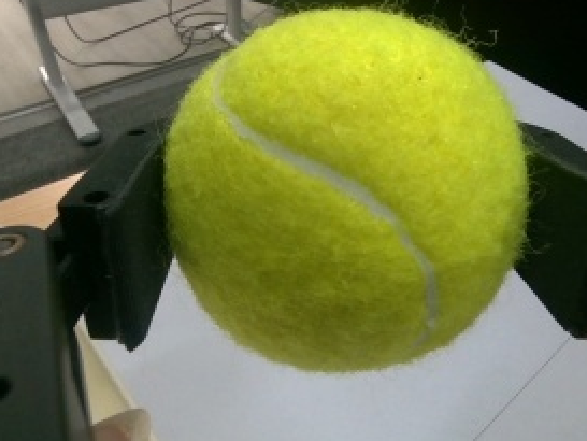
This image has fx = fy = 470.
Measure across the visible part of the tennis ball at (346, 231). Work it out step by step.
Real span ≈ 6.4 cm
Edges: (346, 9), (346, 371)
Apparent span = 371 − 9 = 362 px
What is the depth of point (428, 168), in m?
0.071
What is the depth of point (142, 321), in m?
0.087
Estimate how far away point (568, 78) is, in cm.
122.8
